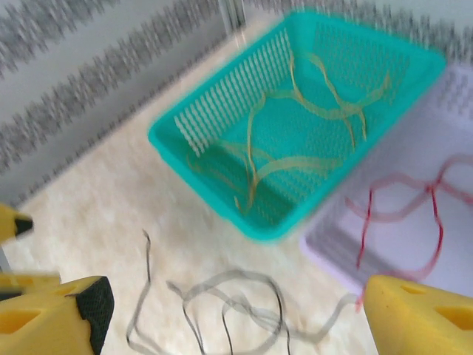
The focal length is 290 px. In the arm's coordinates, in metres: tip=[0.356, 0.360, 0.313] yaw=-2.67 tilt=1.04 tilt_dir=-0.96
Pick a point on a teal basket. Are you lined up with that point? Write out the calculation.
Teal basket: at (214, 200)
Where the gripper would land if lowered vertically: (294, 344)
Offset right in the picture: about -0.070 m
Offset up in the picture: about 0.144 m
Picture right, in the arm's axes = (cos(yaw), sin(yaw)) = (cos(-2.67), sin(-2.67)) = (-0.891, -0.454)
Picture up, in the arm's axes = (-sin(yaw), cos(yaw)) = (0.454, -0.891)
Move = offset right * picture right + offset up * picture up = -0.070 * (-0.891, -0.454) + 0.144 * (0.454, -0.891) = (0.128, -0.097) m
Target = tip + move = (0.356, 0.360) + (0.128, -0.097) = (0.484, 0.263) m
Length of the move = sqrt(0.128^2 + (-0.097)^2) = 0.161 m
Lined up (within 0.02 m)? 0.161 >= 0.02, so no
